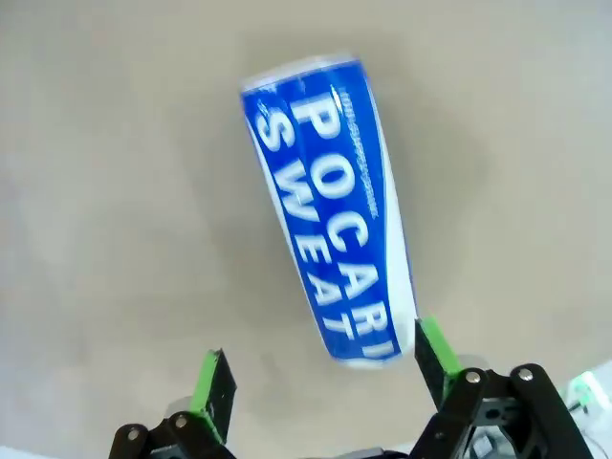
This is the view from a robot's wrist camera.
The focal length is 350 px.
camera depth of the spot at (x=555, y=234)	7.7 inches
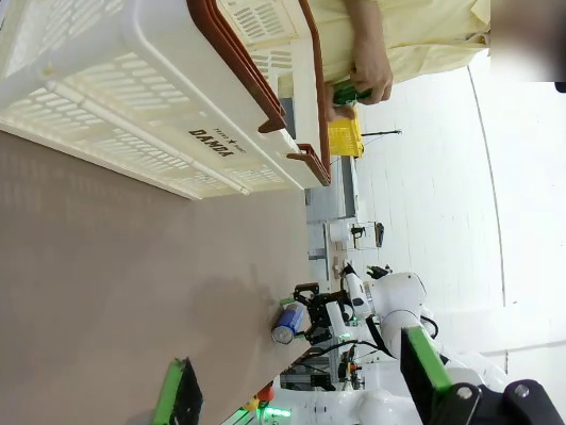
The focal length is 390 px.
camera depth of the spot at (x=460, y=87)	177.2 inches
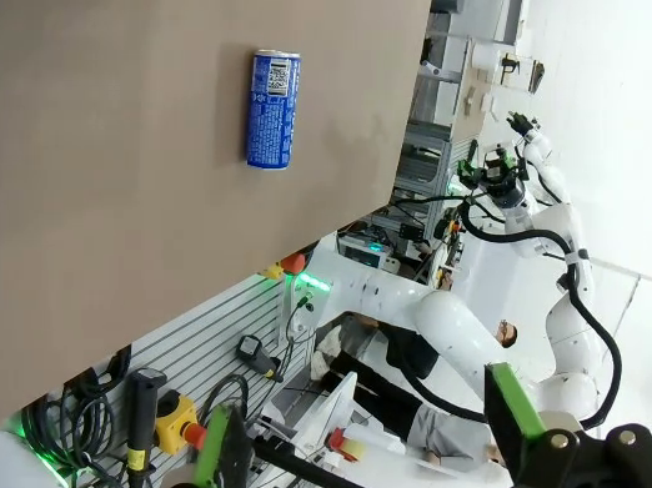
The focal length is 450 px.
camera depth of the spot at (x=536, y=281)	170.6 inches
